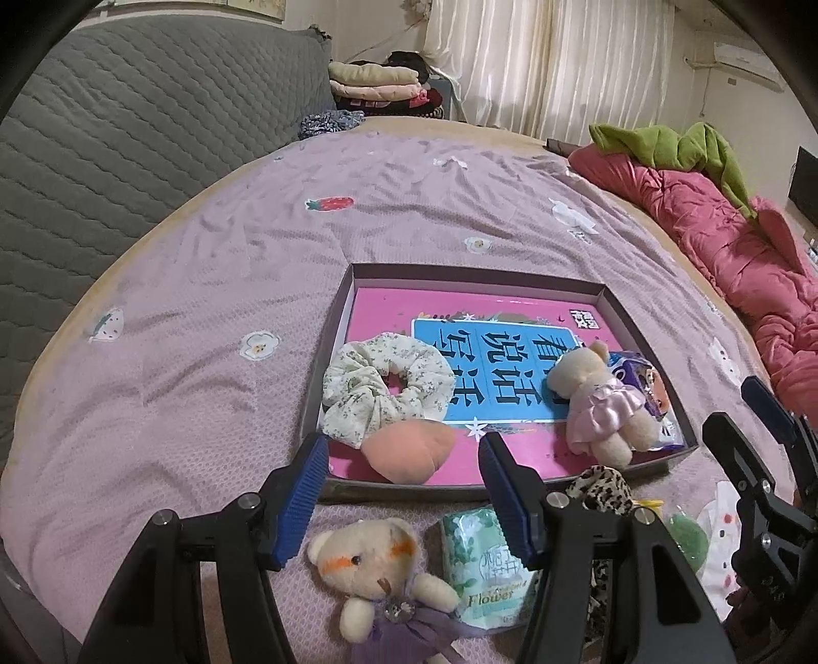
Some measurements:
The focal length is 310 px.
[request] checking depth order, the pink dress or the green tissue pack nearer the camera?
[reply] green tissue pack
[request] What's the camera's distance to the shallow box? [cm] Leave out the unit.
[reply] 31.6
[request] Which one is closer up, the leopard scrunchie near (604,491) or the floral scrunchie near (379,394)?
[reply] leopard scrunchie
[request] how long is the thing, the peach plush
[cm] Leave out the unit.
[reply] 5.1
